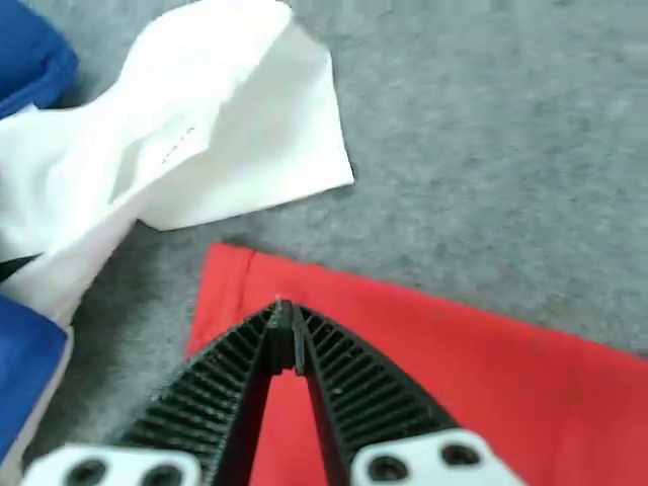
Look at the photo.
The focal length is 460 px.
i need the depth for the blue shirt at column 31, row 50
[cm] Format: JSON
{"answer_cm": 19}
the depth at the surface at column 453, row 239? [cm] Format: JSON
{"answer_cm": 21}
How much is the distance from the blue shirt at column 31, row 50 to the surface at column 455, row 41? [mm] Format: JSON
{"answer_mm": 186}
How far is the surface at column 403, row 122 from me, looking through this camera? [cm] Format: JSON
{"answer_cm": 21}
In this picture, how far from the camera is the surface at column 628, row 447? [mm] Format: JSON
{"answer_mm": 199}
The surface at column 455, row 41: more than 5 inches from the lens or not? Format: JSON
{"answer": true}
